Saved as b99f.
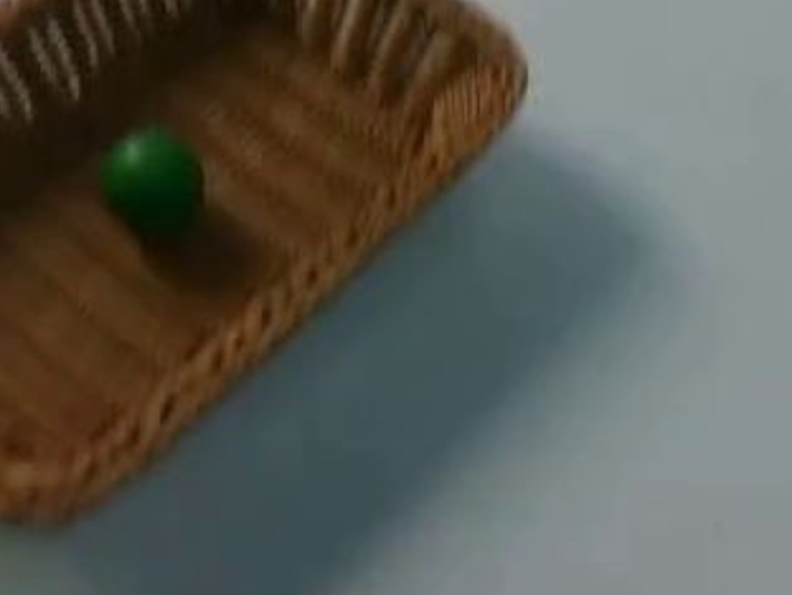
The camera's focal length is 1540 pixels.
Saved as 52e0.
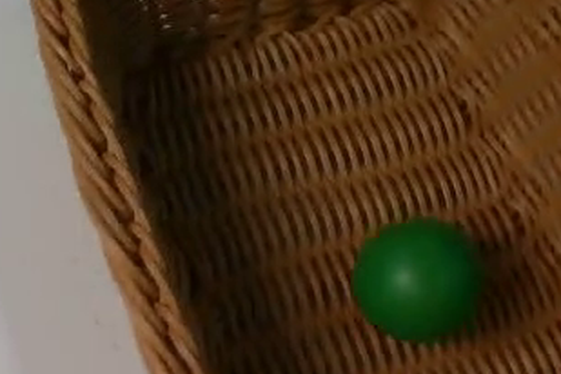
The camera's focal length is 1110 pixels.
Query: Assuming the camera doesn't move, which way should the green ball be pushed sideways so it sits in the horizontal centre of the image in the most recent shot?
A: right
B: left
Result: B
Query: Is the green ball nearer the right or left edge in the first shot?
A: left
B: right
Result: A
